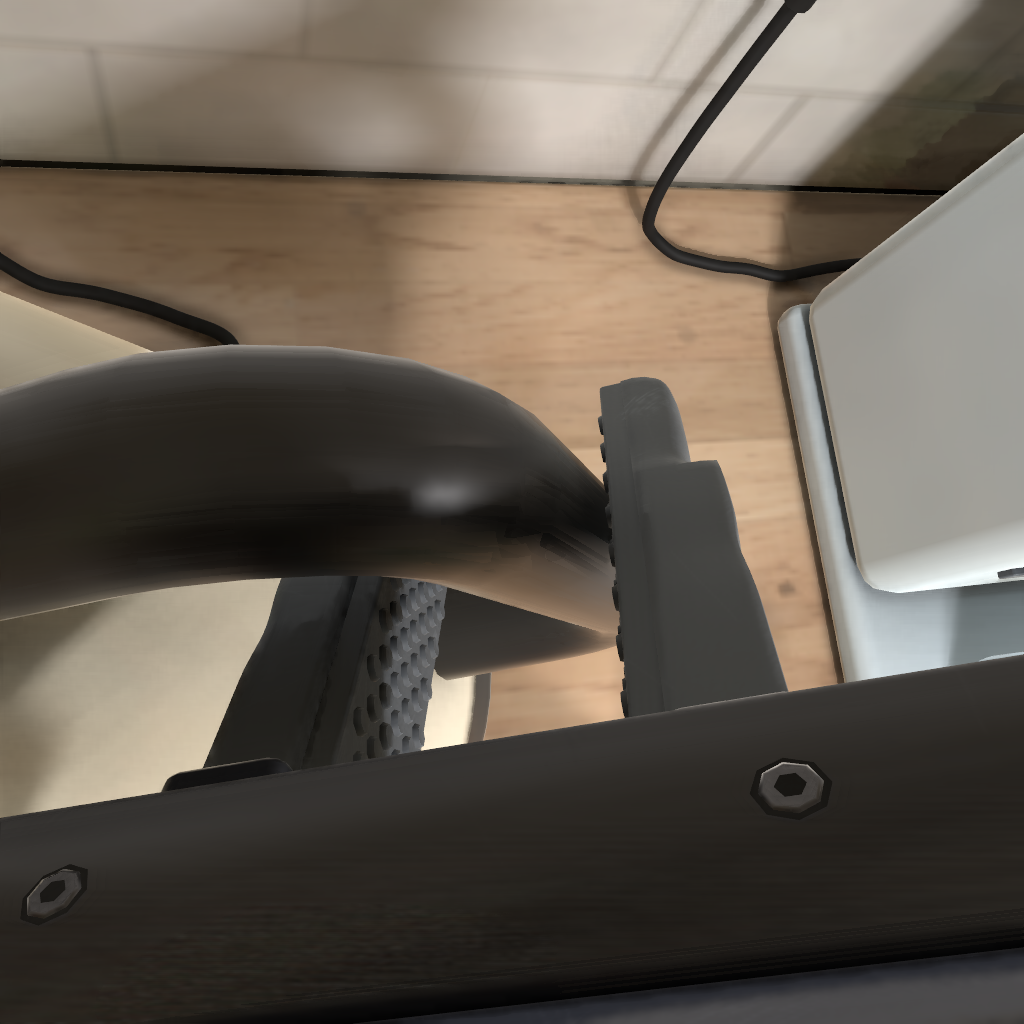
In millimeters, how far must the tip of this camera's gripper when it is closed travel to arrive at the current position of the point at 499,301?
329

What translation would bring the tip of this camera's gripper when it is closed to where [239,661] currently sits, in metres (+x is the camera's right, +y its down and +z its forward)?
(-0.048, 0.033, 0.008)

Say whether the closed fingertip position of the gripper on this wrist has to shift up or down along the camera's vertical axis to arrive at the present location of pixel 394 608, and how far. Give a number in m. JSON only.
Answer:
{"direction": "down", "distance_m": 0.020}

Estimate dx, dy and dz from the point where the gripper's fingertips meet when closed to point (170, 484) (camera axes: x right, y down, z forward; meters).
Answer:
(-0.033, 0.006, -0.068)

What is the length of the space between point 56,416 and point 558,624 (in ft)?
0.442

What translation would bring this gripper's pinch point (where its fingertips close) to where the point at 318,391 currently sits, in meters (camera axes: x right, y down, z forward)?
(-0.020, -0.003, -0.064)

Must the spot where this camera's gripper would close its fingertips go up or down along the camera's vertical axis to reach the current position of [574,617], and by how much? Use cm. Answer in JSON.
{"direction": "down", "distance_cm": 2.5}

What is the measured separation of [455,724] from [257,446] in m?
0.165

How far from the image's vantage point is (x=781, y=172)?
50.7 cm

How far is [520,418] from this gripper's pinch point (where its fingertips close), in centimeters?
4.7

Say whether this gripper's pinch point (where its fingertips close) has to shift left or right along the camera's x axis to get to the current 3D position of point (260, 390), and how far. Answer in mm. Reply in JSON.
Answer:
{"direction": "left", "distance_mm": 25}

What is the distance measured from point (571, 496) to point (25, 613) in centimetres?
6.1

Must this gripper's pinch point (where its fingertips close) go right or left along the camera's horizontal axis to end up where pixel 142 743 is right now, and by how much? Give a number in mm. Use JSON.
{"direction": "left", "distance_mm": 57}

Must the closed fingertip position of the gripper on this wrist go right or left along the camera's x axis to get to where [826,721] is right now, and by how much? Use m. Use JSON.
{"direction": "right", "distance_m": 0.018}

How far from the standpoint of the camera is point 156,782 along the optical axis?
14.9 centimetres

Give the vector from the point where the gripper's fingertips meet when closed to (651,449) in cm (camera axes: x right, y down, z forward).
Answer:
(1.6, 0.0, -2.9)

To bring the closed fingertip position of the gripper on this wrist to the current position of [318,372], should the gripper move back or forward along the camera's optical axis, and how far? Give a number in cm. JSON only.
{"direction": "back", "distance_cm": 6.2}

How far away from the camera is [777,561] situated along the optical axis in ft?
1.574

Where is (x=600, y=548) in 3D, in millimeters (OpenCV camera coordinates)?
(12, 5, 135)

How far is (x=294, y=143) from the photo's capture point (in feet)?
1.404
